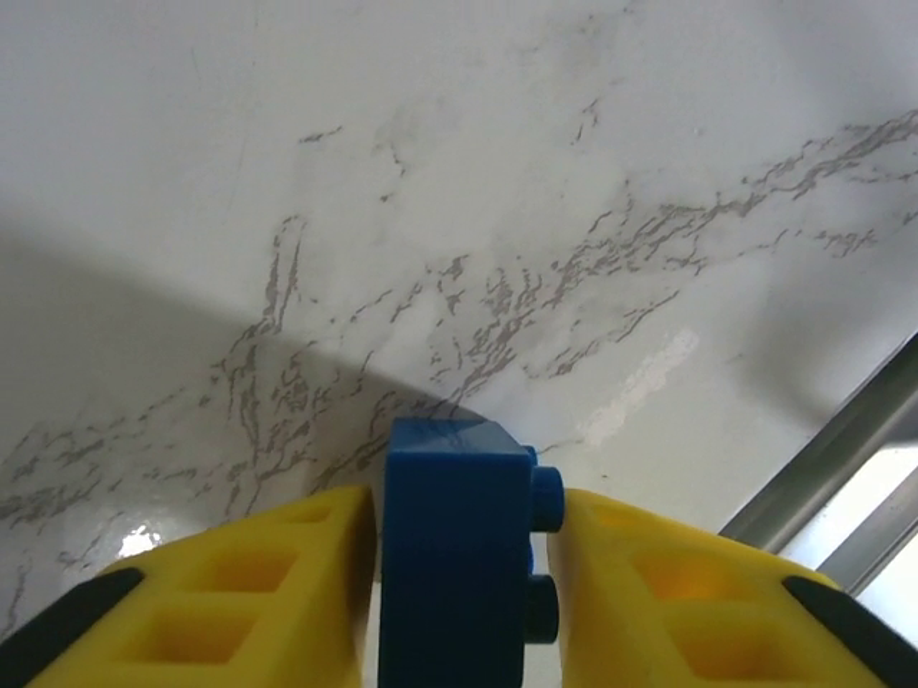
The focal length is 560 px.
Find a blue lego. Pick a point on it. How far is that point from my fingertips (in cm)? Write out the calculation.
Where the fingertips would meet: at (462, 516), depth: about 9.5 cm
Blue lego: at (456, 559), depth: about 7.4 cm
Forward = object depth - fingertip depth = 7.4 - 9.5 = -2.1 cm
Right of the fingertips: about -0.1 cm
Down from the fingertips: about -0.1 cm
Total distance = sqrt(forward^2 + right^2 + down^2) = sqrt((-2.1)^2 + (-0.1)^2 + (-0.1)^2) = 2.1 cm
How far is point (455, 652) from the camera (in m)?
0.07
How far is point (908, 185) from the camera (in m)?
0.11
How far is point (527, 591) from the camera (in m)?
0.07
